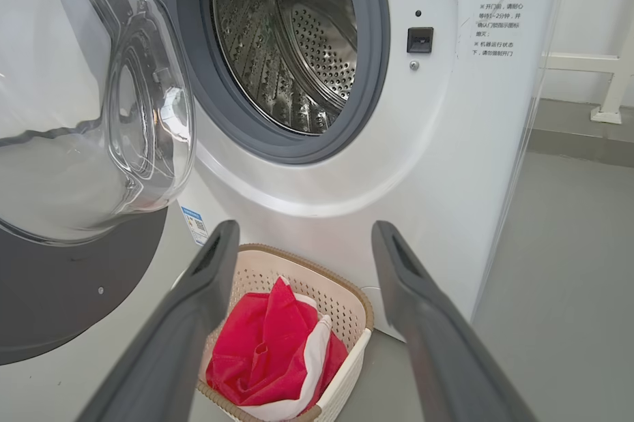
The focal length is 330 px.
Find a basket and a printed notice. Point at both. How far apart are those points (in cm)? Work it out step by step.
Basket: at (265, 262), depth ≈ 60.2 cm
Printed notice: at (499, 15), depth ≈ 25.4 cm
Difference across the image ≈ 35.1 cm
Depth difference = 60.2 − 25.4 = 34.8 cm
Distance = √(difference across the image² + depth difference²) = √(35.1² + 34.8²) = 49.4 cm
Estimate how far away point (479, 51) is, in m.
0.27
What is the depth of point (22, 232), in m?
0.26
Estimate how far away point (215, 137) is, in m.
0.57
